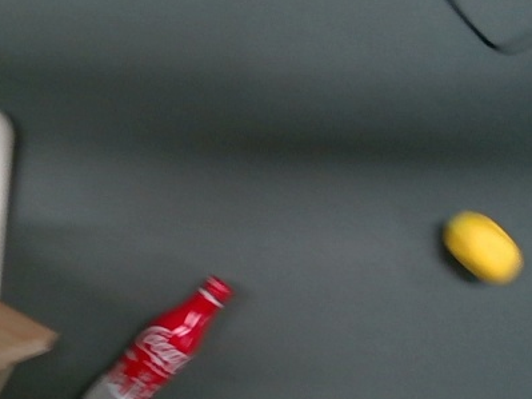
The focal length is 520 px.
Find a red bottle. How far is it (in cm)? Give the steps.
Position in the image: (154, 358)
Opposite edges: (139, 334), (179, 371)
Size in the image = sqrt((179 - 139)^2 + (371 - 334)^2) = 54 px
Physical size: about 5.4 cm
Distance = focal length * physical size / size in the image = 520 * 5.4 / 54 = 52.0 cm
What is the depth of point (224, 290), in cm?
51.5
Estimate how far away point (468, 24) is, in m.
0.563
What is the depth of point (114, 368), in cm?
51.9
